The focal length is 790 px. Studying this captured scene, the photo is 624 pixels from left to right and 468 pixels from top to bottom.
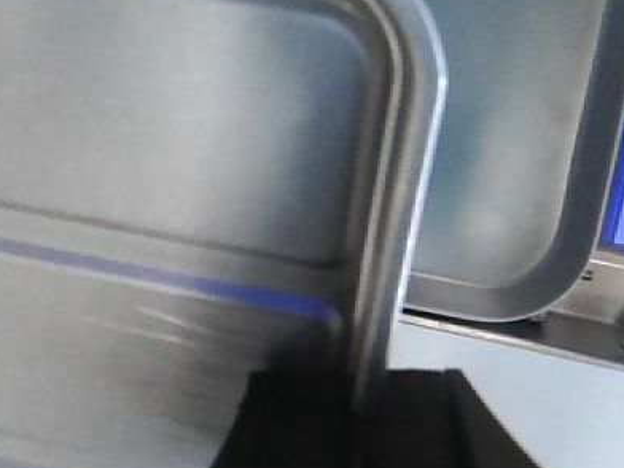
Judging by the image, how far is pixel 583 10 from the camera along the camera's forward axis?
25.6 cm

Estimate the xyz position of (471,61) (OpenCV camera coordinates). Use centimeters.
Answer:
(5.3, -5.8, 25.9)

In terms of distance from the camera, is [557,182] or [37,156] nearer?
[37,156]

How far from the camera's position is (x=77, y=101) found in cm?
12.5

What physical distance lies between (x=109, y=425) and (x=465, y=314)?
0.152m

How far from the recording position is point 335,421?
0.100 meters

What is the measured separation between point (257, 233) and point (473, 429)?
0.046 m

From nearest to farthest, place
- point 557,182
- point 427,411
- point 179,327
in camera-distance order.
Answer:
point 427,411, point 179,327, point 557,182

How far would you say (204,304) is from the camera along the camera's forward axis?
125mm

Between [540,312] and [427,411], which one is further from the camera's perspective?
[540,312]

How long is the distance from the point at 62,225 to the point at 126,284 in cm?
1.4

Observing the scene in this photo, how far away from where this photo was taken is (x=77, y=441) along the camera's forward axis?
138 millimetres

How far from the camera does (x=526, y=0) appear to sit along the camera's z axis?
10.11 inches

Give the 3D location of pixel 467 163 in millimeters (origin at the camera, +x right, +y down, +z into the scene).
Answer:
(52, -24, 261)

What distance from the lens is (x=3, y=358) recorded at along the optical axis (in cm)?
13.7

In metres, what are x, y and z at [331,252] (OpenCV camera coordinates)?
(0.003, 0.003, 0.120)

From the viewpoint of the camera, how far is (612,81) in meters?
0.252

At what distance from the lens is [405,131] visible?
112 mm

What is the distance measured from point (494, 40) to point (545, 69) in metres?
0.019

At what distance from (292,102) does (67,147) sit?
0.123 ft

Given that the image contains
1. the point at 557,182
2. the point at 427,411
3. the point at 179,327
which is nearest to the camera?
the point at 427,411
